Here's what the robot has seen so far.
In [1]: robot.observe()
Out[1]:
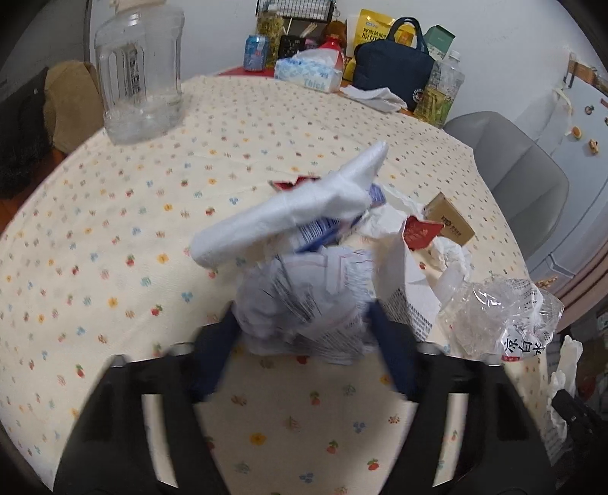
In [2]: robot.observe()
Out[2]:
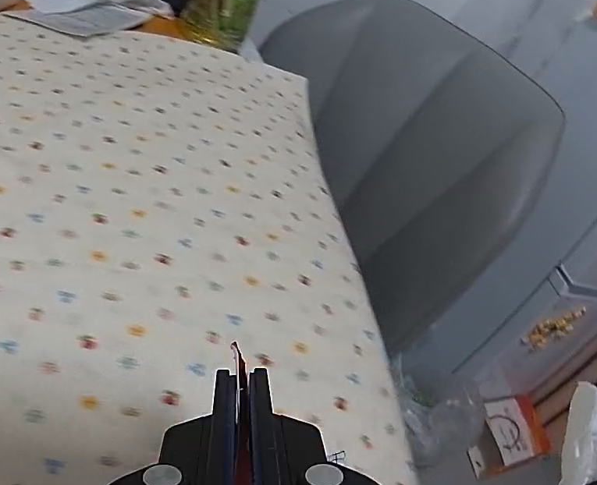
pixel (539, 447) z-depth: 123.4 cm
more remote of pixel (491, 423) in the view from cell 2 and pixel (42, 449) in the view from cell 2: pixel (491, 423) in the view from cell 2
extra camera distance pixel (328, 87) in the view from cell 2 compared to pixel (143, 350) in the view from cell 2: 50.0 cm
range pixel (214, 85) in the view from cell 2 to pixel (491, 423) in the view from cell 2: 118.3 cm
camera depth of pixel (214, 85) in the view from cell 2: 46.3 cm
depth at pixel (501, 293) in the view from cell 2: 109.5 cm
